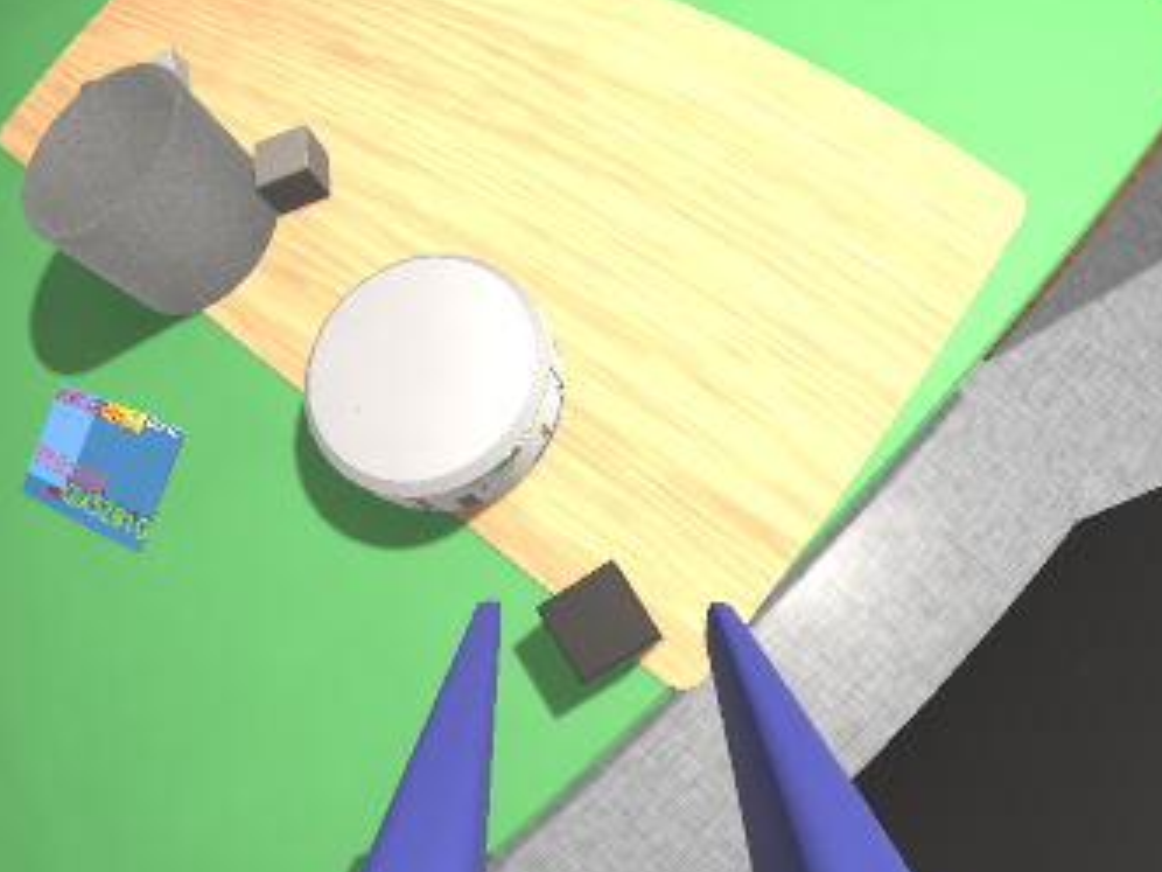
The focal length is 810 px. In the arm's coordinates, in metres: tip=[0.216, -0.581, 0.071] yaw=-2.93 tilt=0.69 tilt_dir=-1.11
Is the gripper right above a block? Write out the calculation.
Block: pixel (600, 621)
Where the gripper would land if it went straight down: (650, 638)
Gap right in the image ≈ -0.015 m
Gap up in the image ≈ 0.005 m
Image right, in the arm's axes = (cos(yaw), sin(yaw)) = (cos(-2.93), sin(-2.93)) = (-0.978, -0.210)
Image up, in the arm's axes = (-sin(yaw), cos(yaw)) = (0.210, -0.978)
Move = gap right × image right + gap up × image up = -0.015 × (-0.978, -0.210) + 0.005 × (0.210, -0.978) = (0.016, -0.002) m
Goal = tip + move = (0.216, -0.581) + (0.016, -0.002) = (0.232, -0.583) m
Distance to move = √(0.016² + (-0.002)²) = 0.016 m
Lined up (within 0.02 m)? 0.016 < 0.02, so yes
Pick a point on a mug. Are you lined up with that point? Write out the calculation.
Mug: pixel (169, 215)
Where the gripper would land if it went straight down: (650, 638)
Gap right in the image ≈ -0.166 m
Gap up in the image ≈ 0.148 m
Image right, in the arm's axes = (cos(yaw), sin(yaw)) = (cos(-2.93), sin(-2.93)) = (-0.978, -0.210)
Image up, in the arm's axes = (-sin(yaw), cos(yaw)) = (0.210, -0.978)
Move = gap right × image right + gap up × image up = -0.166 × (-0.978, -0.210) + 0.148 × (0.210, -0.978) = (0.193, -0.110) m
Goal = tip + move = (0.216, -0.581) + (0.193, -0.110) = (0.409, -0.691) m
Distance to move = √(0.193² + (-0.110)²) = 0.222 m
Lined up (within 0.02 m)? 0.222 ≥ 0.02, so no
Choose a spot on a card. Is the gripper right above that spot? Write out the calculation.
Card: pixel (103, 464)
Where the gripper would land if it went straight down: (650, 638)
Gap right in the image ≈ -0.232 m
Gap up in the image ≈ 0.071 m
Image right, in the arm's axes = (cos(yaw), sin(yaw)) = (cos(-2.93), sin(-2.93)) = (-0.978, -0.210)
Image up, in the arm's axes = (-sin(yaw), cos(yaw)) = (0.210, -0.978)
Move = gap right × image right + gap up × image up = -0.232 × (-0.978, -0.210) + 0.071 × (0.210, -0.978) = (0.242, -0.021) m
Goal = tip + move = (0.216, -0.581) + (0.242, -0.021) = (0.458, -0.602) m
Distance to move = √(0.242² + (-0.021)²) = 0.243 m
Lined up (within 0.02 m)? 0.243 ≥ 0.02, so no
